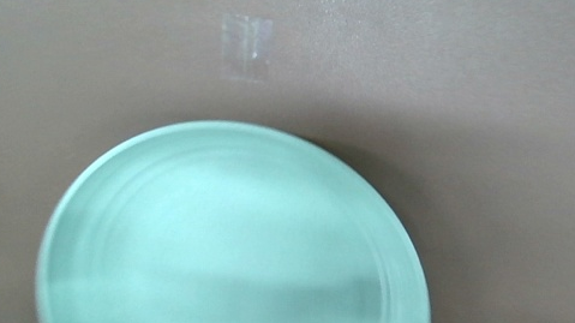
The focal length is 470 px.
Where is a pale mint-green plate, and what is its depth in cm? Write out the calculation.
Position in the image: (210, 233)
Edge pixels: (38, 286), (413, 249)
Span in pixels = sqrt((413 - 38)**2 + (286 - 249)**2) = 377 px
Real span ~ 18.9 cm
Depth = focal length * real span / span in pixels = 470 * 18.9 / 377 = 23.6 cm
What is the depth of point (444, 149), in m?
0.226
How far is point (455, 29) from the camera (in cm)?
21.2
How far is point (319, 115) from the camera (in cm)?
22.8
